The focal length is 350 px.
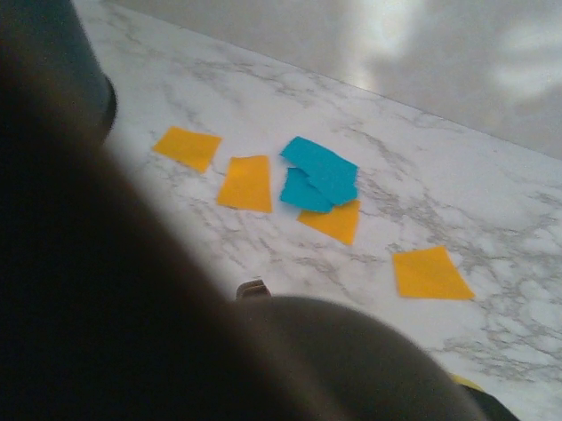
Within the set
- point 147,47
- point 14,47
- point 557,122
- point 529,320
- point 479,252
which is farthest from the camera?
point 147,47

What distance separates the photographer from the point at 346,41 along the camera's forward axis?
39.4cm

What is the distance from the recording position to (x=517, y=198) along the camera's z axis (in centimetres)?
35.2

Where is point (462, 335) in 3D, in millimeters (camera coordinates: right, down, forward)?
(143, 98, 272)

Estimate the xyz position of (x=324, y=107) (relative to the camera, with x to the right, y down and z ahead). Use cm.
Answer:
(5.0, -11.9, 40.8)

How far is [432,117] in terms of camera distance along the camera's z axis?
16.17 inches

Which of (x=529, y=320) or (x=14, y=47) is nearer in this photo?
(x=14, y=47)

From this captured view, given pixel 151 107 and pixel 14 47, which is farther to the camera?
pixel 151 107

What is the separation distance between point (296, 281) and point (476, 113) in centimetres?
28.4

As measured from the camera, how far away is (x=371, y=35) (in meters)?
0.375

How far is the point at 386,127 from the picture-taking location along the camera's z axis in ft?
1.303

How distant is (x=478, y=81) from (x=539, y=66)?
2.00 inches

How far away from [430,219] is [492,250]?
0.059 m

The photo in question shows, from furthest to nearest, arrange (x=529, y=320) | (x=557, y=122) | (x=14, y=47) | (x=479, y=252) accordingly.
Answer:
(x=557, y=122) → (x=479, y=252) → (x=529, y=320) → (x=14, y=47)

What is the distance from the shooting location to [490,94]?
367 mm

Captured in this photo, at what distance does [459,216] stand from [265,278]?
0.647 ft

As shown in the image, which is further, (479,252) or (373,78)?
(373,78)

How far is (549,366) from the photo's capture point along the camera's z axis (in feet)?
0.862

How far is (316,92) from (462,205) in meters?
0.209

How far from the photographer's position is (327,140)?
0.379m

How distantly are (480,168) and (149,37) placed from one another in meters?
0.439

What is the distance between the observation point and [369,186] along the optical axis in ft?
1.140

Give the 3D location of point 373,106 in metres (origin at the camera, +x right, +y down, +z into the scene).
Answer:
(0.109, -0.124, 0.415)
